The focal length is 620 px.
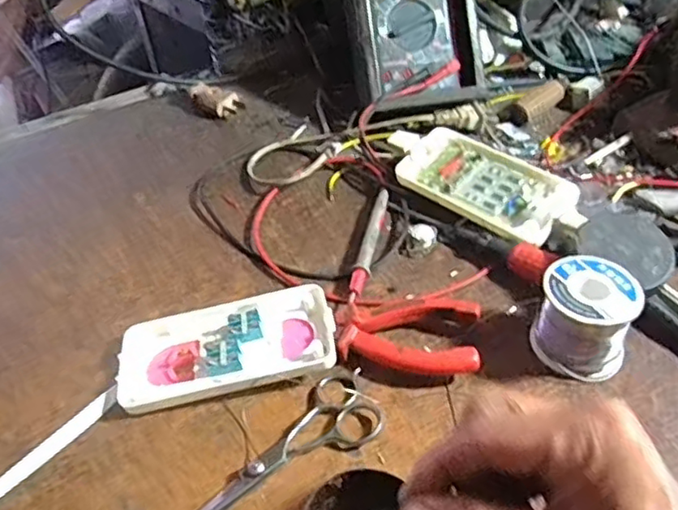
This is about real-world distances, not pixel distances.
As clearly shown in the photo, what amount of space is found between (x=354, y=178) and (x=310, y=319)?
6.46 inches

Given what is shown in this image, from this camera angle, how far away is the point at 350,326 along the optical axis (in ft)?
1.222

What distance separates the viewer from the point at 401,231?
456 mm

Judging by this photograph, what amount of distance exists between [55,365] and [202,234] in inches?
5.46

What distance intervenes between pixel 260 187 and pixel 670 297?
1.002 ft

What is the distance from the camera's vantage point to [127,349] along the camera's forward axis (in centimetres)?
37.4

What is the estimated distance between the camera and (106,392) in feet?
1.183

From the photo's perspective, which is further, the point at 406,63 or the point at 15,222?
the point at 406,63

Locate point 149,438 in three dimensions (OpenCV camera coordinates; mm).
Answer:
(-106, 102, 344)

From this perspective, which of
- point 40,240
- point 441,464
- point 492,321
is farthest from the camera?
point 40,240

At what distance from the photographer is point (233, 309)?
0.391 m

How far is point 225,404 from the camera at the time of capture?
356mm

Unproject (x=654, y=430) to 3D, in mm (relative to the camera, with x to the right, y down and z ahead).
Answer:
(171, 95, 335)

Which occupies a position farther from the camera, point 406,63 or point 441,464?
point 406,63

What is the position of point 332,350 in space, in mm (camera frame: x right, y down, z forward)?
(-4, 55, 358)

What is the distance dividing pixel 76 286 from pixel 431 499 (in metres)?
0.304

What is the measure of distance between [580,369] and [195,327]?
23.4 centimetres

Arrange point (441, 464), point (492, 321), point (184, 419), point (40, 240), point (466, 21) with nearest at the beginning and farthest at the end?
1. point (441, 464)
2. point (184, 419)
3. point (492, 321)
4. point (40, 240)
5. point (466, 21)

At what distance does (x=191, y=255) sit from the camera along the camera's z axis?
452 mm

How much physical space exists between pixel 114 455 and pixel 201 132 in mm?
319

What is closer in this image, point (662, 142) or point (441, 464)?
point (441, 464)

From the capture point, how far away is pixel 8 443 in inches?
13.55

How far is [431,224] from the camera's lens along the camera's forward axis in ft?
1.501
